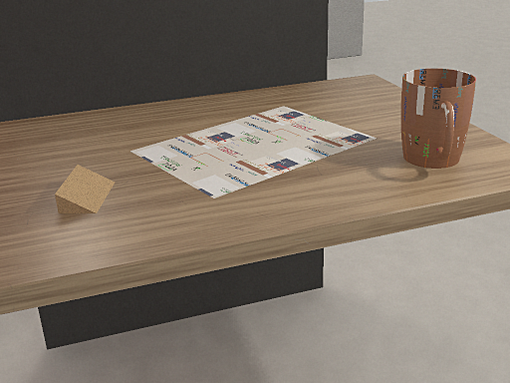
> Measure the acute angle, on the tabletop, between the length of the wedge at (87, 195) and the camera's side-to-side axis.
Roughly 87 deg
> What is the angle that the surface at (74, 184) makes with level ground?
Roughly 29 deg
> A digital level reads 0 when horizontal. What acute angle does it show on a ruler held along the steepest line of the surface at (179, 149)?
Roughly 0 deg
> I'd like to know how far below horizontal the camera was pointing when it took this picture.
Roughly 26 deg
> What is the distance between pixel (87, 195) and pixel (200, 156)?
Roughly 18.9cm
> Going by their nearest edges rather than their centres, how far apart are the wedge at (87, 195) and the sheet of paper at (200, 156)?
Roughly 6.8cm
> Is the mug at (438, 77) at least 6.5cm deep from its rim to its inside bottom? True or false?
True
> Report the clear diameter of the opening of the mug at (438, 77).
Roughly 9.0cm
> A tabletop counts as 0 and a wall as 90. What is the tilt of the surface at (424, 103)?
Roughly 89 deg
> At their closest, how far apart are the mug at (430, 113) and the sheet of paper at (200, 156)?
Roughly 6.0cm
